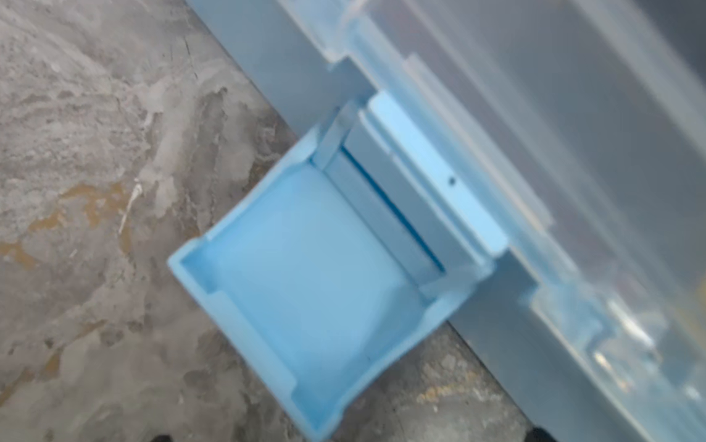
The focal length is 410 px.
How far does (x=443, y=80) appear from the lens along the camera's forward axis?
2.75 inches

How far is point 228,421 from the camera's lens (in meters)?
0.121

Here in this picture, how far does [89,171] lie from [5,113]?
0.029 metres

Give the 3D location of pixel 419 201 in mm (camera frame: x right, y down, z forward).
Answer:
(12, -3, 74)

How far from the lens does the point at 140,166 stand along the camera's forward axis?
12.9 centimetres

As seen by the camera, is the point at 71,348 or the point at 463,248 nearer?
the point at 463,248

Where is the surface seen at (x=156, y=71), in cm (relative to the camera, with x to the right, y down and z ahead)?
(-6.5, -4.6, 13.6)

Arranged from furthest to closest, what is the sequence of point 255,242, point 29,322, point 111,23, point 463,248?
point 111,23, point 29,322, point 255,242, point 463,248

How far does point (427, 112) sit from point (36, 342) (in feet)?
0.395

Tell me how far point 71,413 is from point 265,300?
0.069 meters

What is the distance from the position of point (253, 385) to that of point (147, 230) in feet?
0.178

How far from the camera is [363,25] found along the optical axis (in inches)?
2.77

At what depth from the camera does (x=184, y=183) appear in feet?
0.430

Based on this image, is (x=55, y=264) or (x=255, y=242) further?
(x=55, y=264)

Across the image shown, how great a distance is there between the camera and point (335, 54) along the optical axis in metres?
0.072

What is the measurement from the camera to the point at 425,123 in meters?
0.070

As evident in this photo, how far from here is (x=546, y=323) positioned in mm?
71

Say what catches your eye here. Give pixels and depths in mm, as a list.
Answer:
- light-blue latch (313, 298): 96 mm
